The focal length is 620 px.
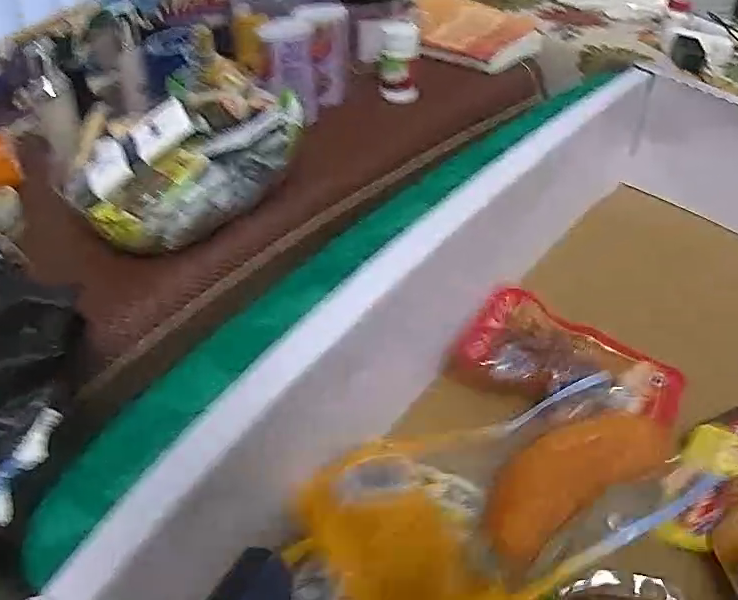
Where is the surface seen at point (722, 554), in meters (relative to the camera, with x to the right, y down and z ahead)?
(0.135, 0.098, 0.196)

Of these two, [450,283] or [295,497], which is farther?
[450,283]

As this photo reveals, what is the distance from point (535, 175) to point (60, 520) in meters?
0.301

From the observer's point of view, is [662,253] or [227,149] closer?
[662,253]

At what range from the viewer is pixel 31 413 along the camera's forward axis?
334mm

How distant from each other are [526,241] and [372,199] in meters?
0.296

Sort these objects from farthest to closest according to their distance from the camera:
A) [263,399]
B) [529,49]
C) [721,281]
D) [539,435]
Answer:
[529,49]
[721,281]
[539,435]
[263,399]

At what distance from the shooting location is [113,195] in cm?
50.4

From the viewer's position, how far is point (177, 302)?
0.476 metres

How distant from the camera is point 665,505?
8.13 inches

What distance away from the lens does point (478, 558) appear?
20.1 centimetres

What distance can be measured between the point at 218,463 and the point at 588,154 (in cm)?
28.5

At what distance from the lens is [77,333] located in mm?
356

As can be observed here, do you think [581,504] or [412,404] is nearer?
[581,504]

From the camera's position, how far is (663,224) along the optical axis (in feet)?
1.318

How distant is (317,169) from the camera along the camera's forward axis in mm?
607

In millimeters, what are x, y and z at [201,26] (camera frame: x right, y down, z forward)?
(-224, -342, 704)

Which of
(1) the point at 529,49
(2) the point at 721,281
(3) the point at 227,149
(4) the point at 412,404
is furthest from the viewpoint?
(1) the point at 529,49

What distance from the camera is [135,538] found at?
15.5 cm

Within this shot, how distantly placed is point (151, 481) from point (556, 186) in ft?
0.854

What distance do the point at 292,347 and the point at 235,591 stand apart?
0.117m

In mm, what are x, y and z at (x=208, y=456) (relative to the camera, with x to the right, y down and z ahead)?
(-49, 44, 174)

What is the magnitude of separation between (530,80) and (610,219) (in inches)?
19.63
